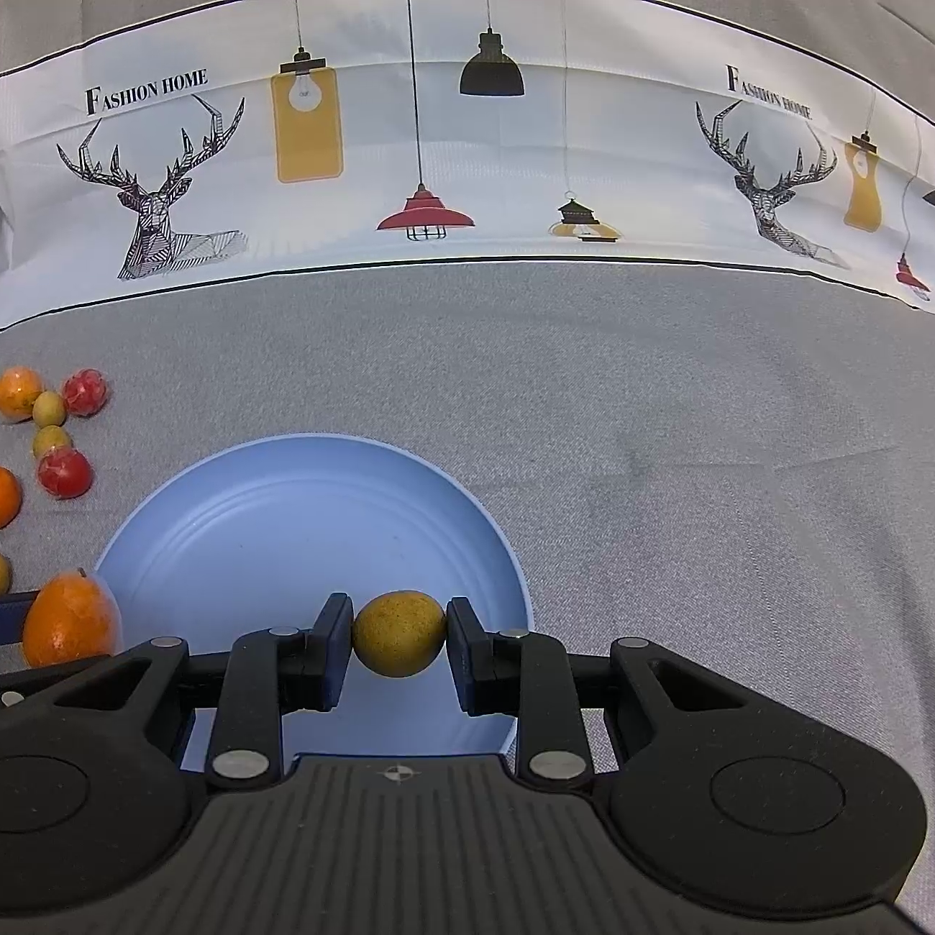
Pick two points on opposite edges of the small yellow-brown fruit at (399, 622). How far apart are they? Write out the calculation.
Physical size ≈ 2.2 cm
Edge pixels: (399, 590), (399, 677)
Size in pixels = 677 − 590 = 87 px
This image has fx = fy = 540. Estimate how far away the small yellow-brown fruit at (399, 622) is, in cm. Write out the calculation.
Depth = focal length × physical size ÷ size in pixels = 540 × 2.2 ÷ 87 = 13.7 cm
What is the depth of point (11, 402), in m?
0.298
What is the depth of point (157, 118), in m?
0.388
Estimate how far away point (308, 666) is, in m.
0.095
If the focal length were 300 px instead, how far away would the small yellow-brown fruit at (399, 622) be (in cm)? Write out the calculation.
Depth = focal length × physical size ÷ size in pixels = 300 × 2.2 ÷ 87 = 7.6 cm
